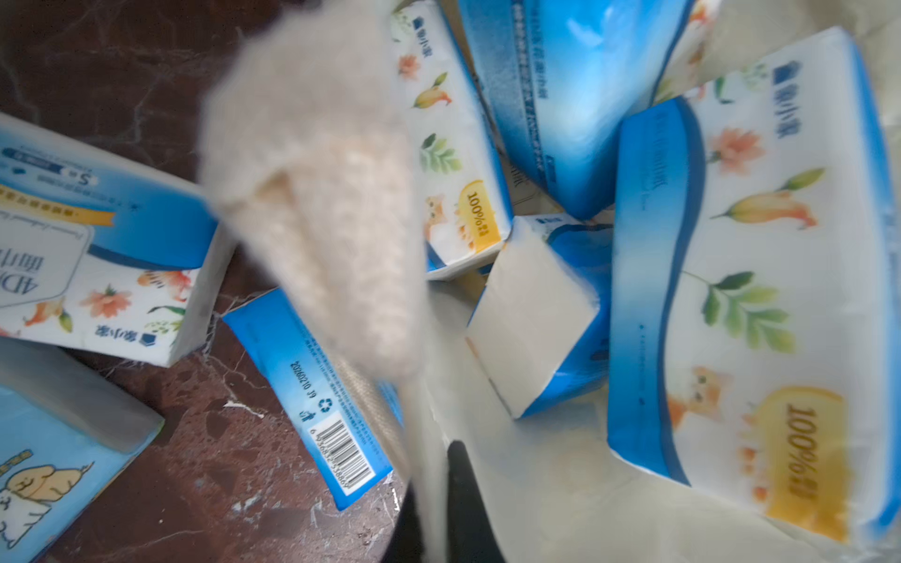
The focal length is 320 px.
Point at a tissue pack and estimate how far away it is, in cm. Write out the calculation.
Position in the image: (755, 325)
Opposite edges: (754, 65), (754, 510)
Size in pixels = 510 - 65 = 445 px
Physical size ≈ 14.3 cm
Depth = focal length * physical size / size in pixels = 320 * 14.3 / 445 = 10.3 cm
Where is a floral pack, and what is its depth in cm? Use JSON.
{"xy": [117, 249], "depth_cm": 15.3}
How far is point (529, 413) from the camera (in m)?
0.19
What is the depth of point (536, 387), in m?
0.17
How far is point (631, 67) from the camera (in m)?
0.12
